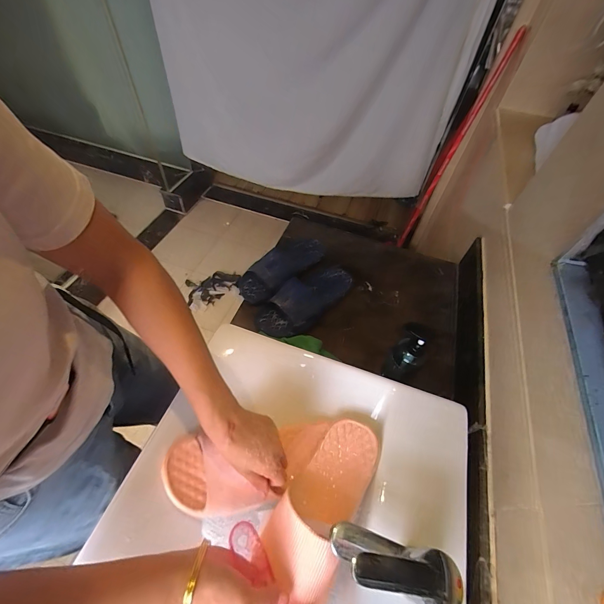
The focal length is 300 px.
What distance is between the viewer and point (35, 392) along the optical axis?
0.250 m

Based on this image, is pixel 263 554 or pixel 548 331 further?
pixel 548 331

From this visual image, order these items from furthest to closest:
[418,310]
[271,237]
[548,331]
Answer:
[271,237] > [418,310] > [548,331]

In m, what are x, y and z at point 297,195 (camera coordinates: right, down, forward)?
(-0.033, -0.746, 2.120)

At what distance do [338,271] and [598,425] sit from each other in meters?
0.583

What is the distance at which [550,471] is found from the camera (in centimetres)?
35.4

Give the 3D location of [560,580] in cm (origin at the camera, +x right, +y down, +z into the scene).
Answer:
(26.0, 28.0, 30.4)

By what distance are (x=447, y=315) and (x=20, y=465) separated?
0.811 m

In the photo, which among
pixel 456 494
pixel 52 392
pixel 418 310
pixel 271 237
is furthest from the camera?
pixel 271 237

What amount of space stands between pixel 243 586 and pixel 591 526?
340mm

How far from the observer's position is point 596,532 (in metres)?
0.282

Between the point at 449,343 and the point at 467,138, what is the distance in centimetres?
113.9

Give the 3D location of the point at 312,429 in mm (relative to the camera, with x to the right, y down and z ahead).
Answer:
(17, 198, 471)

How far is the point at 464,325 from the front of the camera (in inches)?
27.84

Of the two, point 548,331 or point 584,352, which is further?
point 548,331

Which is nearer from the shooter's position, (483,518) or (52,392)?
(52,392)

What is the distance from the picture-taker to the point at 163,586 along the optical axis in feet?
0.922

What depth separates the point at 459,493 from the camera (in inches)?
15.83

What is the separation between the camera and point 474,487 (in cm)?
45.5

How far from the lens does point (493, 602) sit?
0.368 m

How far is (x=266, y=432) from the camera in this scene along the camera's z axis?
366 millimetres

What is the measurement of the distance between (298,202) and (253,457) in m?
2.037

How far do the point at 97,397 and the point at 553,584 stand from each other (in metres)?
0.559
